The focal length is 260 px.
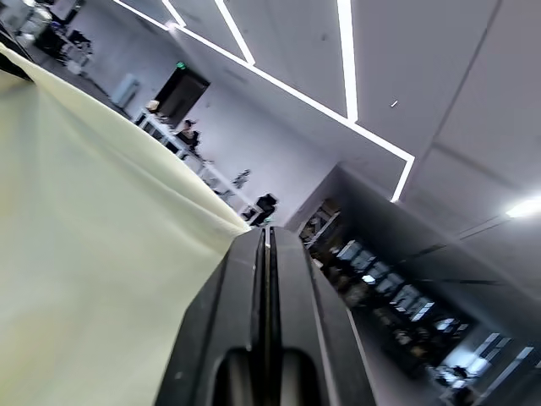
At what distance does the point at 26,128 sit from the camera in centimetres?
16.8

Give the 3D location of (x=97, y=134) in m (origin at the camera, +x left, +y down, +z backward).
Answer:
(0.105, -0.050, -0.156)

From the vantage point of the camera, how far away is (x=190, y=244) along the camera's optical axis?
0.417ft

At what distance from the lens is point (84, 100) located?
0.517 feet

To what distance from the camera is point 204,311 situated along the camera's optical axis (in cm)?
6.4

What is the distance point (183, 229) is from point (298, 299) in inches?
3.32

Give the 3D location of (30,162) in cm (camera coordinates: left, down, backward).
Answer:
(15.7, -3.6, -16.7)

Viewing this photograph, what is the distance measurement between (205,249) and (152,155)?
0.061 meters

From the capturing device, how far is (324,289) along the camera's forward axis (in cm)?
6.5

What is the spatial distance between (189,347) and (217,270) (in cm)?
2.1

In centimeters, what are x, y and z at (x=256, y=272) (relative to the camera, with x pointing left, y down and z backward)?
(0.4, 1.5, -6.9)

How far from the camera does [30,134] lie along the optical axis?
6.61 inches

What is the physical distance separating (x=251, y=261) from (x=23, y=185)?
18.4cm

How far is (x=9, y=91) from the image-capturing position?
0.550 ft

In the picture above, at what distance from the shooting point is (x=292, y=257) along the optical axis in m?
0.073

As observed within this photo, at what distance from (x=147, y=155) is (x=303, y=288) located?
11.9 centimetres

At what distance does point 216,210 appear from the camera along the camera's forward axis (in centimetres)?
12.3
